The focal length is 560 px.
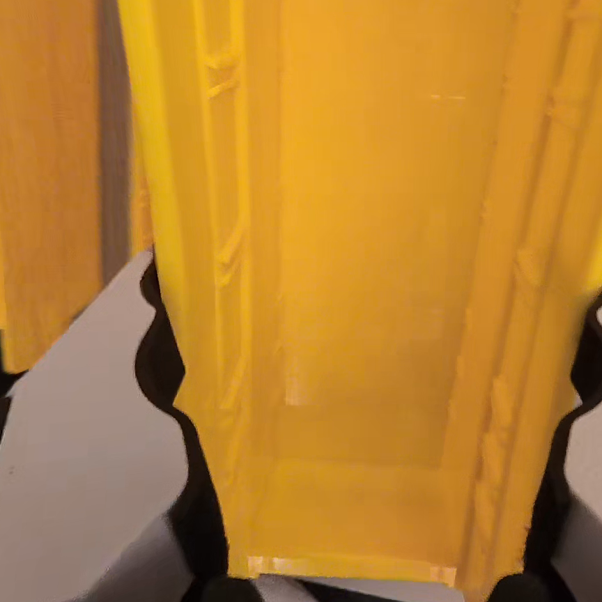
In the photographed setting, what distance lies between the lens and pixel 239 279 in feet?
0.573

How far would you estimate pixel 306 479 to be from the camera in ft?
0.828

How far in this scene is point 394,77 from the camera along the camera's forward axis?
0.193m

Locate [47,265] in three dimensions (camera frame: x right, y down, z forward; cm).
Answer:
(-14.2, -2.1, 35.0)

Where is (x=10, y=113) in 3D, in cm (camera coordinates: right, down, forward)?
(-13.7, -9.2, 29.4)

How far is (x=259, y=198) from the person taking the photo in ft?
0.614

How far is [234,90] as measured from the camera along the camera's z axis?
15.4 centimetres

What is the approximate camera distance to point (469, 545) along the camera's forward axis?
20.5cm

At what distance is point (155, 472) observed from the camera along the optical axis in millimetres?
78

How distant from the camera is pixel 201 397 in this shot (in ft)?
0.499

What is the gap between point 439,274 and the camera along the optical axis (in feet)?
0.737

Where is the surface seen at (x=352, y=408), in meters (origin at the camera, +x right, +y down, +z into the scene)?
(0.026, 0.049, 0.261)
